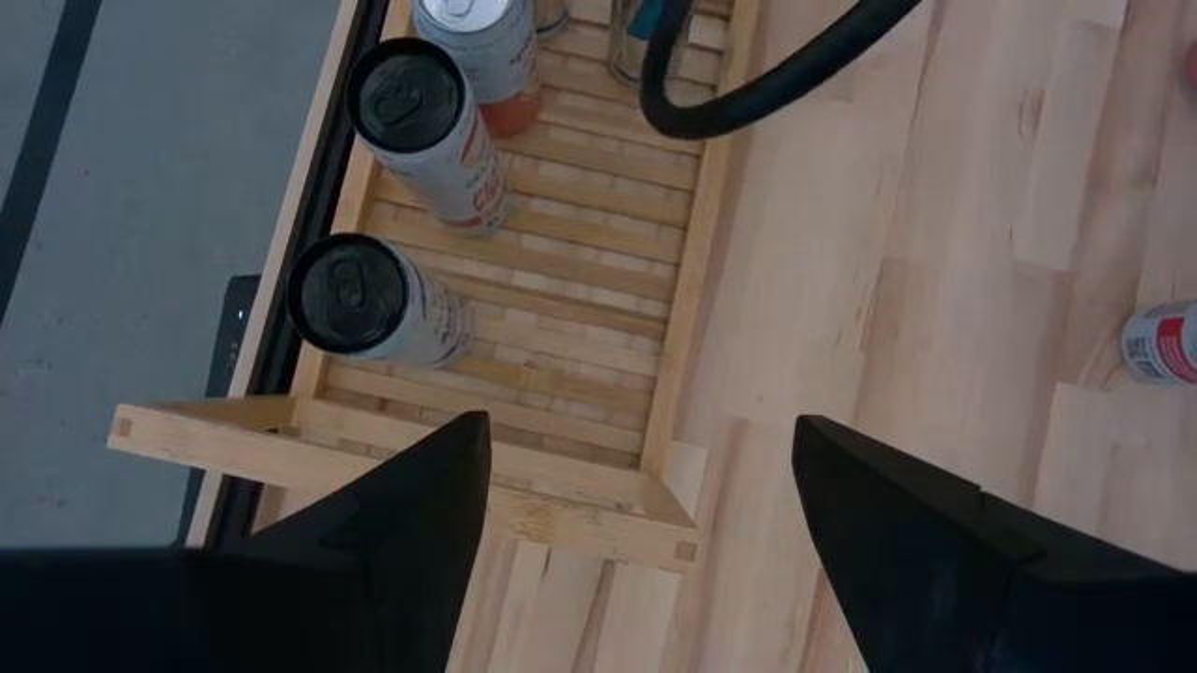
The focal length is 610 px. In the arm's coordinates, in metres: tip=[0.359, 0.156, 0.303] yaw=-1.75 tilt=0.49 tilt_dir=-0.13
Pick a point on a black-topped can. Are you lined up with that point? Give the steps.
Black-topped can: at (408, 96)
Spot straight below the gripper: (630, 435)
Gap right in the picture ≈ -0.102 m
Gap up in the picture ≈ 0.154 m
Picture right, in the arm's axes = (cos(yaw), sin(yaw)) = (cos(-1.75), sin(-1.75)) = (-0.178, -0.984)
Picture up, in the arm's axes = (-sin(yaw), cos(yaw)) = (0.984, -0.178)
Move = gap right × picture right + gap up × picture up = -0.102 × (-0.178, -0.984) + 0.154 × (0.984, -0.178) = (0.170, 0.073) m
New position = tip + move = (0.359, 0.156) + (0.170, 0.073) = (0.529, 0.229) m
Distance to move = √(0.170² + 0.073²) = 0.185 m
Lined up (within 0.02 m)? 0.185 ≥ 0.02, so no
